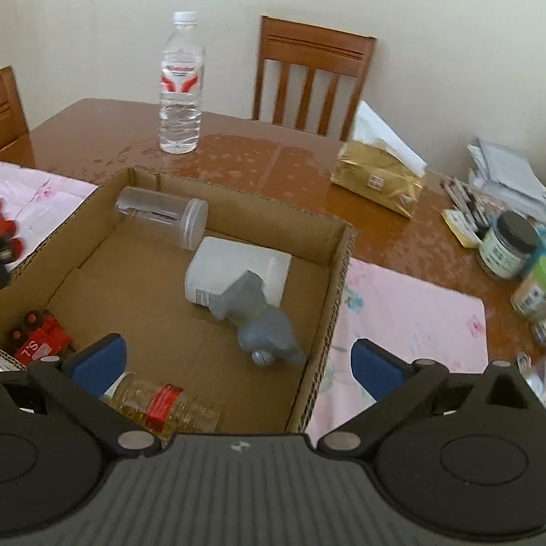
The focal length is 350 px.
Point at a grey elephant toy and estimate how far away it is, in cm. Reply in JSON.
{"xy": [265, 333], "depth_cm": 25.1}
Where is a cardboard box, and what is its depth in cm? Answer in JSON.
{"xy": [101, 273], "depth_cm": 33.2}
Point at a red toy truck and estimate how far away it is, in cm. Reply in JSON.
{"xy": [41, 337], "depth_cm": 24.9}
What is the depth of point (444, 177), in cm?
55.7
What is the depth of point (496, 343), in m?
0.321
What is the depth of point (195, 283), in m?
0.295
